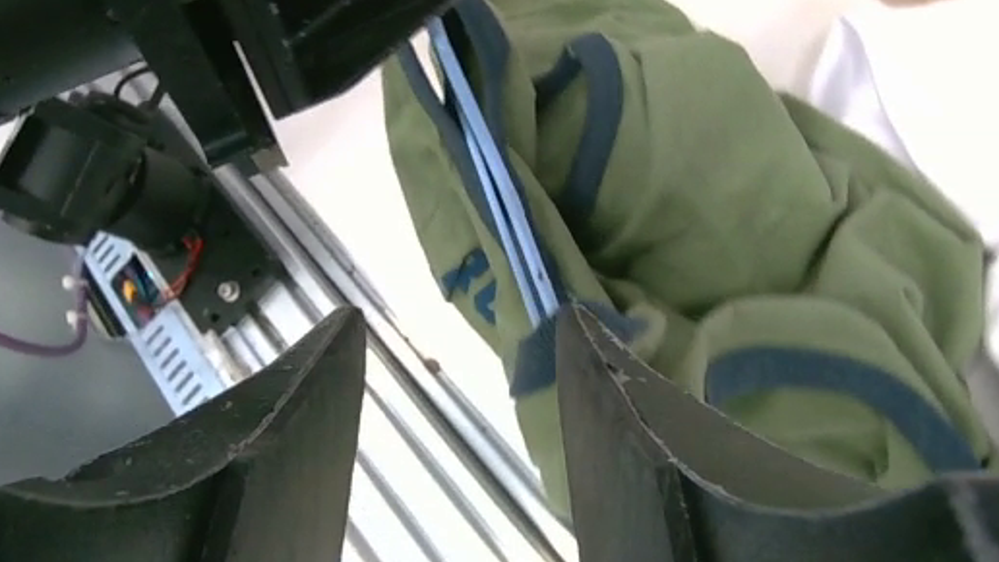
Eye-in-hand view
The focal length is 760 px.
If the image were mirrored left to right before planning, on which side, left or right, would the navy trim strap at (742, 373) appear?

Left.

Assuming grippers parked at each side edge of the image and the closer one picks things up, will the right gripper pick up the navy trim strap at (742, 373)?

Yes.

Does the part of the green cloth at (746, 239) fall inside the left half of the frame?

No.

